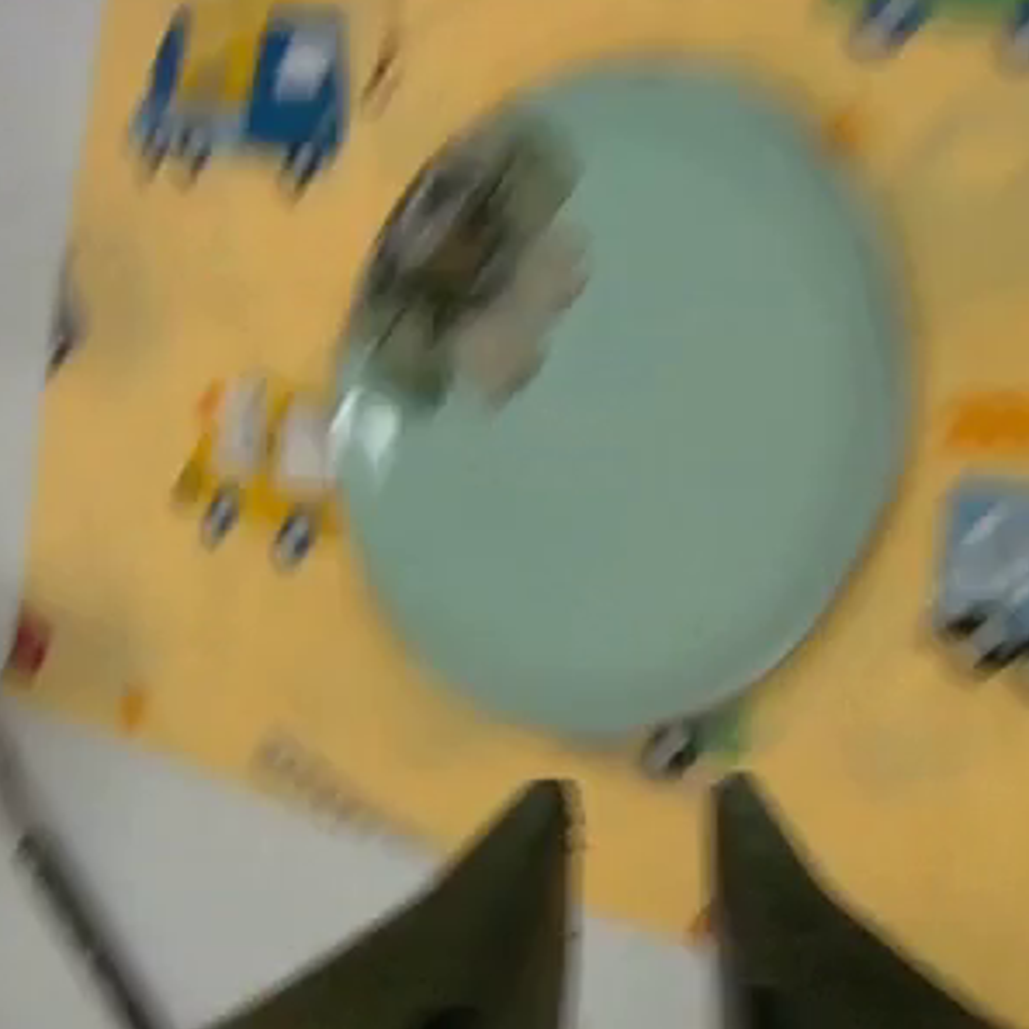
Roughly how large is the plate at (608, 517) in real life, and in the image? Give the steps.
Actual size ~ 19.4 cm
Edge pixels: (621, 67), (621, 732)
Size in pixels = 732 - 67 = 665 px
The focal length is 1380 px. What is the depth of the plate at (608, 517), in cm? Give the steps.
Depth = focal length * actual size / size in pixels = 1380 * 19.4 / 665 = 40.3 cm
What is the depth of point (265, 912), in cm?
48.6
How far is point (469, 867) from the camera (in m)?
0.11
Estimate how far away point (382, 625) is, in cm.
45.6
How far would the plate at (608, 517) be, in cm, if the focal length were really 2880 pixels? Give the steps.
Depth = focal length * actual size / size in pixels = 2880 * 19.4 / 665 = 84.0 cm
